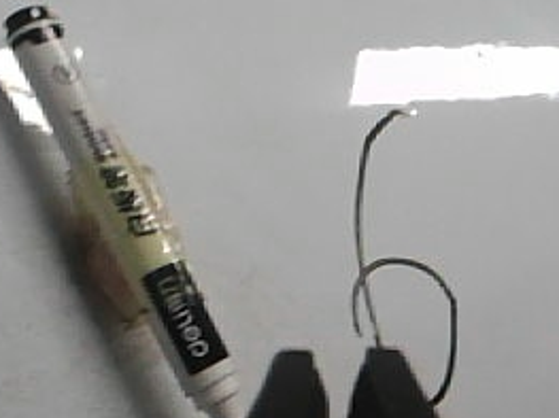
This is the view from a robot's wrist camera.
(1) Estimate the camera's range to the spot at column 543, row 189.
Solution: 41.4 centimeters
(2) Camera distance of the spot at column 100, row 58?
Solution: 32.0 centimeters
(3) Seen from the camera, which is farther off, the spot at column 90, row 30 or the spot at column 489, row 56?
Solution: the spot at column 489, row 56
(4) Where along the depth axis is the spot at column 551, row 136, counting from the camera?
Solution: 43.3 centimeters
